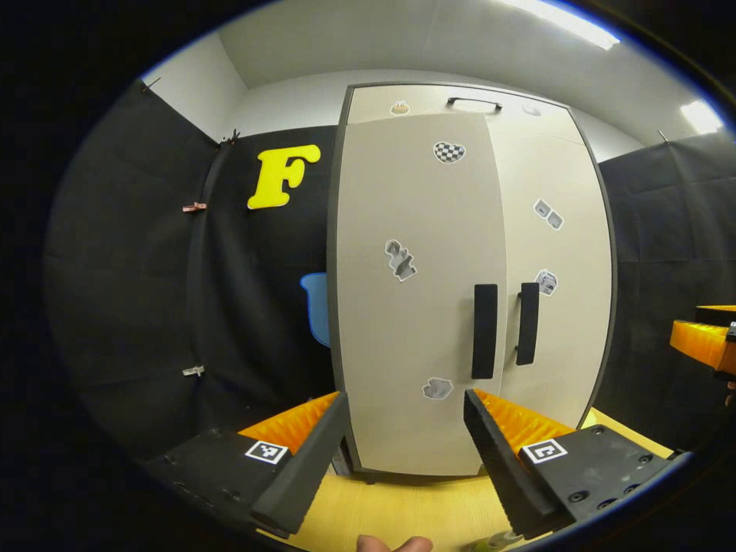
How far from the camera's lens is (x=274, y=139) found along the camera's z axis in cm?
90.8

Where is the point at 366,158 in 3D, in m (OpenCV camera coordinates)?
(-0.009, -0.218, 0.360)

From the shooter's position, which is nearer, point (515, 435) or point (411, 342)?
point (515, 435)

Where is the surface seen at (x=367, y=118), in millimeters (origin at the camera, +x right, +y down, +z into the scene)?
(-16, -350, 390)

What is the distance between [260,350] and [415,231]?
77.1 centimetres

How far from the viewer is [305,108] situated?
3.055ft

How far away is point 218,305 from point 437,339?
0.822 metres

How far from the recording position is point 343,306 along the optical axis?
35.7 centimetres

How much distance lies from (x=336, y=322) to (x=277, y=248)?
1.963ft

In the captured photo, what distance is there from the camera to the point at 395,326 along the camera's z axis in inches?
12.98

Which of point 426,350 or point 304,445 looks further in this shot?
point 426,350

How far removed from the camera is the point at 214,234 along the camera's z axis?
0.822m

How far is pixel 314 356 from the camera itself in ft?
2.684

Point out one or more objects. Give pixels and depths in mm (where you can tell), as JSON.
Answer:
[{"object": "wooden tabletop", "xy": [407, 506]}, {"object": "cabinet", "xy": [468, 284], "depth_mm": 298}]

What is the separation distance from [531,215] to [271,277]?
81.1cm

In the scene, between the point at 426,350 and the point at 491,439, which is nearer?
the point at 491,439

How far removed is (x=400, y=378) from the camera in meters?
0.325

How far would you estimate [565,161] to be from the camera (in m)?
0.308
